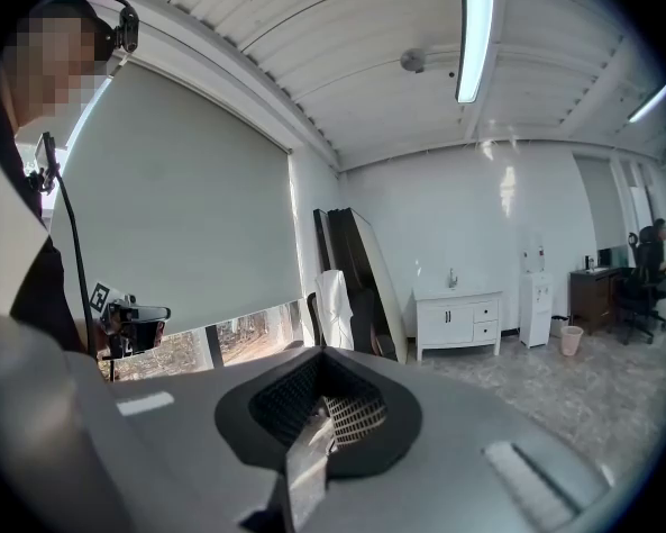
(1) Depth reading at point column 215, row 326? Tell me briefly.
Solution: Looks like 3.0 feet.
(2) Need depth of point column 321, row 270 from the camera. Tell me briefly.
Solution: 5.6 feet.
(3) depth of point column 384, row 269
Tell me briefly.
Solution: Depth: 7.3 feet.
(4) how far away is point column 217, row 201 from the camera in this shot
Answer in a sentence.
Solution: Point column 217, row 201 sits about 3.1 feet away.
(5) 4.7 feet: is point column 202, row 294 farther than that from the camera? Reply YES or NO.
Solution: NO.
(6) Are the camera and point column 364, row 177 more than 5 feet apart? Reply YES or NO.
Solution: YES.
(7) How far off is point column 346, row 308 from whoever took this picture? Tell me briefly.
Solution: Roughly 4.2 feet from the viewpoint.
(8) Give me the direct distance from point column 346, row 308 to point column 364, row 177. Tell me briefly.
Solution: 7.1 feet
